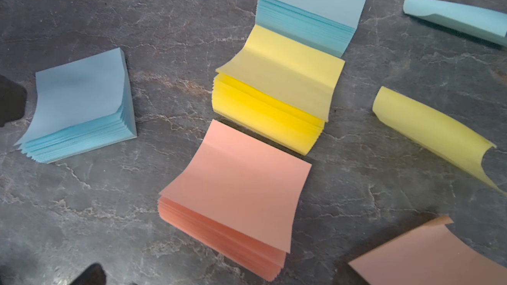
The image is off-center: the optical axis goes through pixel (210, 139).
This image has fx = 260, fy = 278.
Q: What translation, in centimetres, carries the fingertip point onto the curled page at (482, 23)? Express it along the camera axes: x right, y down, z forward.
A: (20.3, -12.9, 10.2)
